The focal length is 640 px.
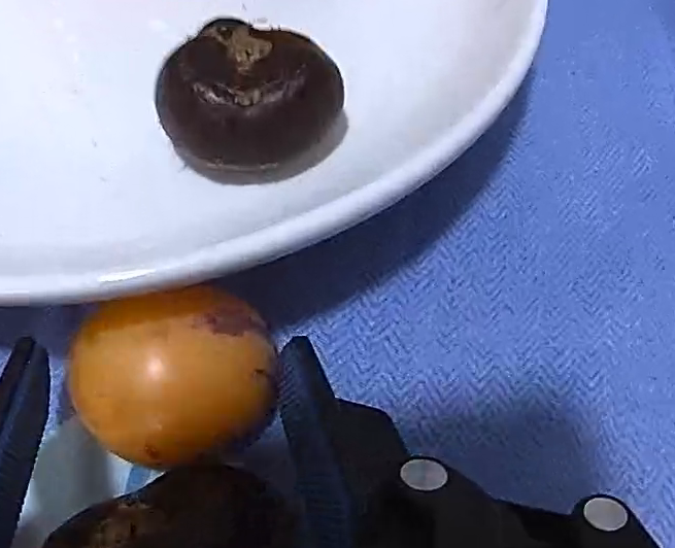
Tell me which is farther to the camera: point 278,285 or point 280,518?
point 278,285

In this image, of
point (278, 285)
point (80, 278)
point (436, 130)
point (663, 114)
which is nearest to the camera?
point (80, 278)

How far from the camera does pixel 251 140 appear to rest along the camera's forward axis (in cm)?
12.9

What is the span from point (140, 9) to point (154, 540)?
6.08 inches

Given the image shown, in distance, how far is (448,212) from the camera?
0.16m

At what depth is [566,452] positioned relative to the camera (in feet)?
0.43

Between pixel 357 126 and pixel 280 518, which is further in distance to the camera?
pixel 357 126

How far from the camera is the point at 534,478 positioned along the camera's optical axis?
0.13 meters

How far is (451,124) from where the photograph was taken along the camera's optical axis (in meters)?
0.12

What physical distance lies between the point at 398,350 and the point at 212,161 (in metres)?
0.06

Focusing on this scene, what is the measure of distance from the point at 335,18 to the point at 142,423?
0.423ft

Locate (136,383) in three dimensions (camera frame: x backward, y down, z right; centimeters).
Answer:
(-10.7, 2.0, -3.5)

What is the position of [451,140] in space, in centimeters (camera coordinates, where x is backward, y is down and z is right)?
(-11.6, -2.4, 2.2)

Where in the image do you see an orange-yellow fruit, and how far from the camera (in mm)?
(173, 372), 108 mm

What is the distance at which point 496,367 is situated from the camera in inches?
5.56

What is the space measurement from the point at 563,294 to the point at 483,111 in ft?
0.18

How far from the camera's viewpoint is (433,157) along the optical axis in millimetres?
114

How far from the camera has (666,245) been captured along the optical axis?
15.7 cm
